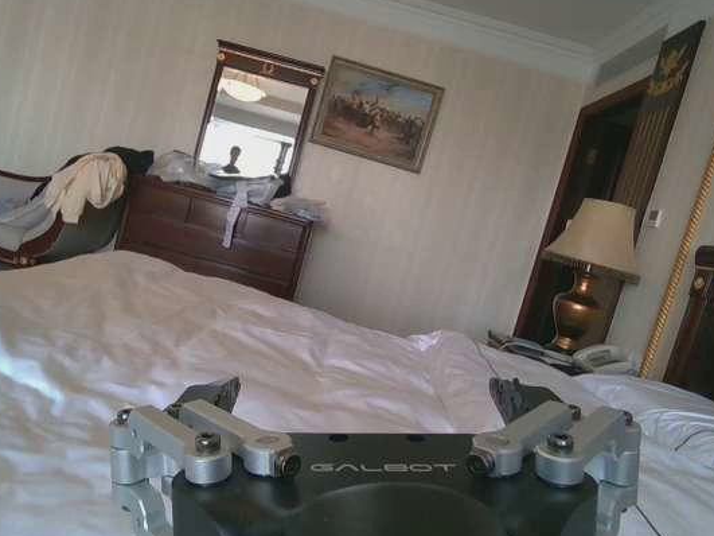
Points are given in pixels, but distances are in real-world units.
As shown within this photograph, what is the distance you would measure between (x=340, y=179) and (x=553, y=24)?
1.737m

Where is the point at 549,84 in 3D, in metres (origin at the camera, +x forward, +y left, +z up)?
(3.725, -1.350, 1.292)

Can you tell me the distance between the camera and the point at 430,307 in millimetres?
3845

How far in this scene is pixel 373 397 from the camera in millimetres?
994

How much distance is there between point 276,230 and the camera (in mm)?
3266

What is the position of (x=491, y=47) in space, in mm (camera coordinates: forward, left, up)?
(3693, -939, 1540)

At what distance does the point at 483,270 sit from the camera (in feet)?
12.562

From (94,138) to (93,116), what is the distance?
15.1cm

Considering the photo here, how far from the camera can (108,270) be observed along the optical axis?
4.828 feet

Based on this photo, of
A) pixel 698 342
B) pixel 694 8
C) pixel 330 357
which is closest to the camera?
pixel 330 357

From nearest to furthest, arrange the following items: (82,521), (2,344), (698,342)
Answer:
1. (82,521)
2. (2,344)
3. (698,342)

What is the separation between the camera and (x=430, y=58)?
3.688m

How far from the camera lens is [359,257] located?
3.800m

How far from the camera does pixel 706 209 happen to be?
2.158 meters

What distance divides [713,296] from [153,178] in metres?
2.943

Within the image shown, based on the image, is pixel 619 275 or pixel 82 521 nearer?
pixel 82 521

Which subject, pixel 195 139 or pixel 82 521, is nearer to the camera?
pixel 82 521

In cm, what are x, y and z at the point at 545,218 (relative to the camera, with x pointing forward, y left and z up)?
(380.5, -134.4, 35.1)

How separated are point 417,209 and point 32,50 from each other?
2945 mm

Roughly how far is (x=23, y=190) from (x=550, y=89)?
12.295 ft

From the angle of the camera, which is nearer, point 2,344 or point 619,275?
point 2,344

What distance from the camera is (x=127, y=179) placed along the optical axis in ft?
10.374

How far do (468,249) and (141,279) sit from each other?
8.957 feet
